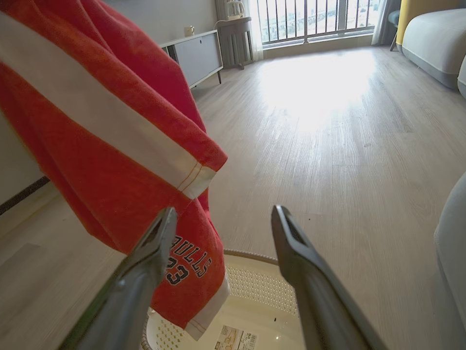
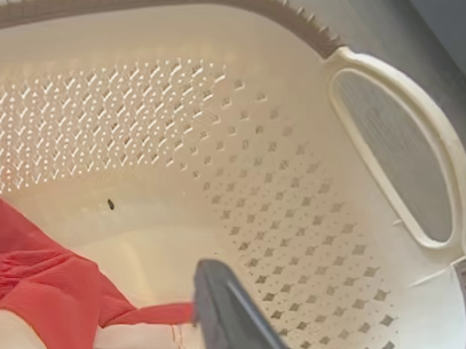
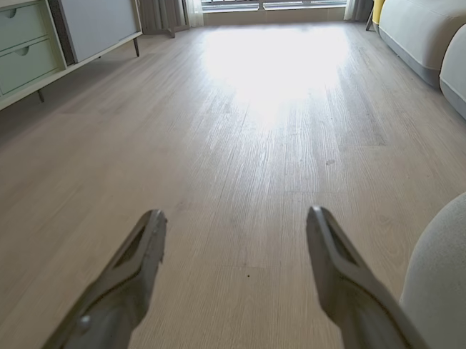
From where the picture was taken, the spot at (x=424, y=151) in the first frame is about 37.8 inches away.
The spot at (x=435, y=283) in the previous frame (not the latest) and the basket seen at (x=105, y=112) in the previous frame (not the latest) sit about 7.4 inches from each other.
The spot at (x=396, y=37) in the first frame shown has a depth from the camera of 96.9 inches.
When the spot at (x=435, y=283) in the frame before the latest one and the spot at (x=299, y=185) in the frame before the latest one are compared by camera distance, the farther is the spot at (x=299, y=185) in the frame before the latest one.
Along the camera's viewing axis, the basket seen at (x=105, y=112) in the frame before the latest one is 12.6 inches out.
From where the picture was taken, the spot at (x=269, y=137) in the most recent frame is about 51.5 inches away.
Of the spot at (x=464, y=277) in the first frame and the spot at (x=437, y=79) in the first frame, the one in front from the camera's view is the spot at (x=464, y=277) in the first frame.
